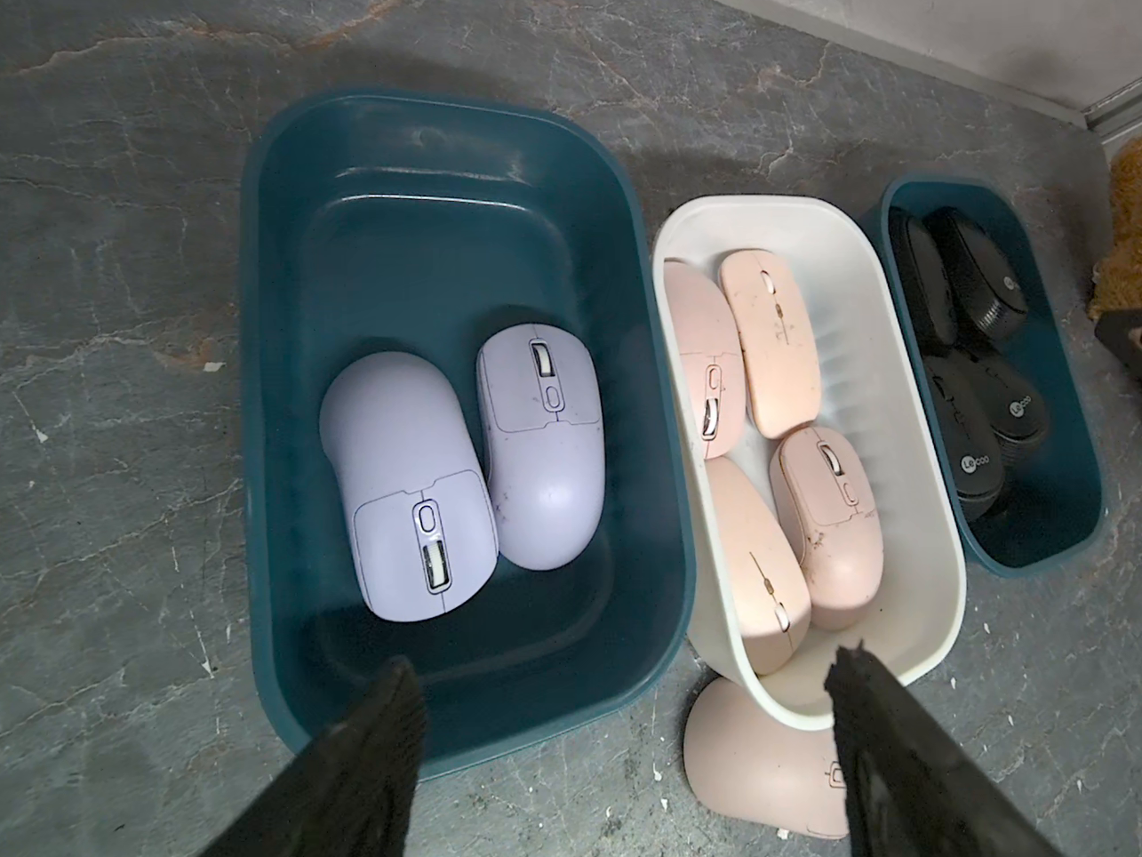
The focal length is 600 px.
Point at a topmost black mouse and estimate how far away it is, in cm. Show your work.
Pixel: (978, 269)
Opposite edges: (955, 210), (1006, 339)
Span in the image = sqrt((1006 - 955)^2 + (339 - 210)^2) = 139 px
Real span: about 9.2 cm
Depth = focal length * real span / span in the image = 600 * 9.2 / 139 = 39.7 cm
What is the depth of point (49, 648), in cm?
21.6
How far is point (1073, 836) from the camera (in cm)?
41.1
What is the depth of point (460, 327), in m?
0.304
